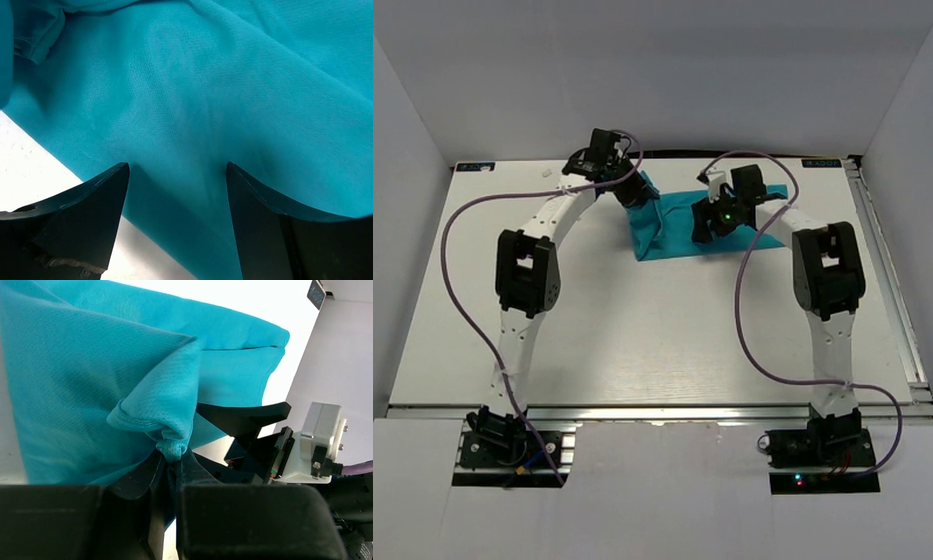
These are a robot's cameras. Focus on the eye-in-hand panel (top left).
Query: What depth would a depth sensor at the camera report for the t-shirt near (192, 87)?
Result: Around 143 mm.
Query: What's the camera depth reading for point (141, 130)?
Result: Around 152 mm.
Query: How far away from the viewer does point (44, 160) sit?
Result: Around 179 mm.
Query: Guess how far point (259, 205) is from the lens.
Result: Around 85 mm.
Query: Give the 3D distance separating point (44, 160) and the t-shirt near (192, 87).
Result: Around 131 mm.
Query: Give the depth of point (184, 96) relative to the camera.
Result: Around 144 mm.
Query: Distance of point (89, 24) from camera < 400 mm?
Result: Yes.
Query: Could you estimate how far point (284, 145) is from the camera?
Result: Around 136 mm.
